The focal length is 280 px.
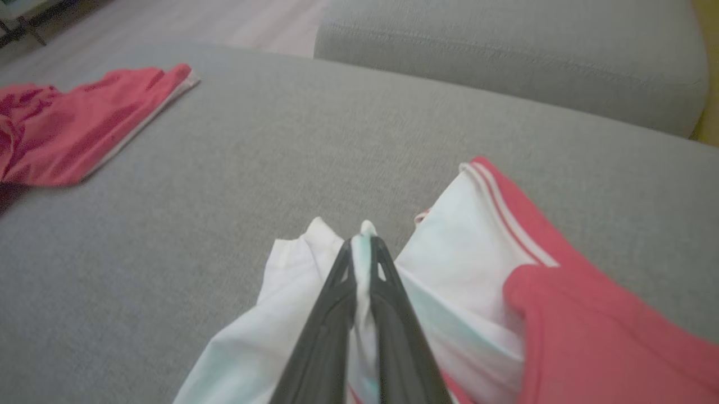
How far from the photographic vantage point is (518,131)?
0.699 ft

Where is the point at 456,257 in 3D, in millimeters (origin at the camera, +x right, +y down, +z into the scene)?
(49, 17, 140)

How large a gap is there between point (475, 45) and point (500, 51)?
3.3cm

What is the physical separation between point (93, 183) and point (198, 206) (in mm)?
107

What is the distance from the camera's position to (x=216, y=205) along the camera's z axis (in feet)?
0.624

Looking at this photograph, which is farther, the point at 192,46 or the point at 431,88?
the point at 192,46

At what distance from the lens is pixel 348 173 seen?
19.4cm

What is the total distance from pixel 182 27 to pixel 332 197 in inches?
60.21

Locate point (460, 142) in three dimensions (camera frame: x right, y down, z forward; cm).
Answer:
(7.6, -6.1, 20.6)

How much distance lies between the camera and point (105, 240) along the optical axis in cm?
18.7

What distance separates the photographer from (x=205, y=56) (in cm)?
33.1

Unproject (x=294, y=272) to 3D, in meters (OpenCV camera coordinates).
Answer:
(-0.036, 0.027, 0.153)

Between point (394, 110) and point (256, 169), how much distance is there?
123mm

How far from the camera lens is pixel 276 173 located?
200 mm

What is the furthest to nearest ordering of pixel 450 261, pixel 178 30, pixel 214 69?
pixel 178 30, pixel 214 69, pixel 450 261

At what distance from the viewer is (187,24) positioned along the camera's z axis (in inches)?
47.36

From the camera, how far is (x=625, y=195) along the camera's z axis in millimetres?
172

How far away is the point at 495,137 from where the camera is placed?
208 millimetres

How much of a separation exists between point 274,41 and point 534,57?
1.024m

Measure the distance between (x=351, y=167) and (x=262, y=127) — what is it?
3.63 inches

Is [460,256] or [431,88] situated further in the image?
[431,88]

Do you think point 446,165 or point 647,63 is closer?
point 446,165

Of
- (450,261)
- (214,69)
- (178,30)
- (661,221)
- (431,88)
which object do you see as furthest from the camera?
(178,30)
